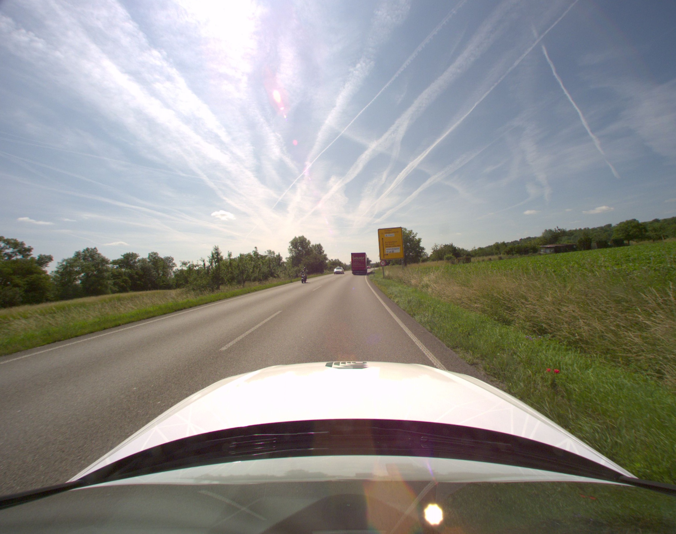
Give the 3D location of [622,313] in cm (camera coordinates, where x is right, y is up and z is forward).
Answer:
(442, -74, 400)

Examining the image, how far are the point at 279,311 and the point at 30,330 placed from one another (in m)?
6.23

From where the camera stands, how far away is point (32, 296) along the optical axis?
2825 mm

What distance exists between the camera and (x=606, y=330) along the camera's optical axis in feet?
13.6

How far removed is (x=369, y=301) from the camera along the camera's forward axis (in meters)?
11.0

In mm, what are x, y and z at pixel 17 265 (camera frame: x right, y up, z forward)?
(-3457, -2, 2691)

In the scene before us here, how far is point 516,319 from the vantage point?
19.4 feet

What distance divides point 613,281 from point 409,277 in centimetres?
1374

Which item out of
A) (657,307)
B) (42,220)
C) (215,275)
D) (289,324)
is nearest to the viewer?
(42,220)

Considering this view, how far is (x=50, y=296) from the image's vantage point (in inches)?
116

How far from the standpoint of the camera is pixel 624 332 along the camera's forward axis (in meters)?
3.91

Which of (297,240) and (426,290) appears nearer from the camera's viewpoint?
(426,290)

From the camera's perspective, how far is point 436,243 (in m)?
64.9

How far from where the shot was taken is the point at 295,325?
261 inches

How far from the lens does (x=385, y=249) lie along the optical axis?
26482mm

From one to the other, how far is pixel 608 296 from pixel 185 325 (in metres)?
9.87

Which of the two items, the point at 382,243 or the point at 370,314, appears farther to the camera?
the point at 382,243

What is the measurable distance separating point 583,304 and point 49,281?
9.01 metres

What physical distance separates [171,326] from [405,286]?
13191 mm

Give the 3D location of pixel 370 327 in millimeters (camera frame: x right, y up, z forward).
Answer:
(706, -1543, 6370)

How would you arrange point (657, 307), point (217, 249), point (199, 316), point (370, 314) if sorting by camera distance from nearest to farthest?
1. point (657, 307)
2. point (370, 314)
3. point (199, 316)
4. point (217, 249)

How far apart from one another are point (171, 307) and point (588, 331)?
1208 centimetres

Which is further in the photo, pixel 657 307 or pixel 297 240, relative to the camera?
pixel 297 240
